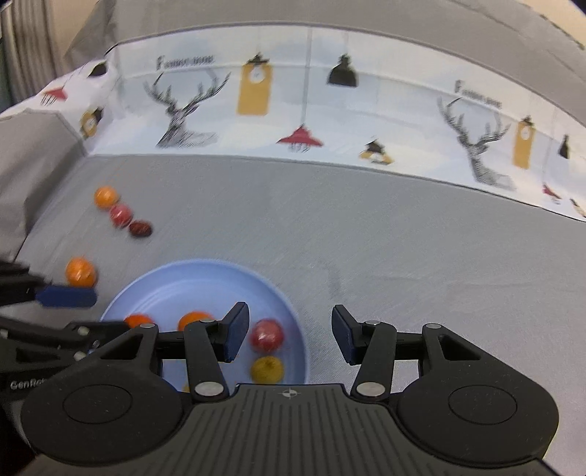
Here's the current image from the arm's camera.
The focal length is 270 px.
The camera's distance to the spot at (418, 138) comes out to 471mm.
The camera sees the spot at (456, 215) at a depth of 365mm.
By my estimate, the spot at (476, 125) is 444mm from the camera.
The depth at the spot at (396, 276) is 292mm.
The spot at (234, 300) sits 259mm from the camera.
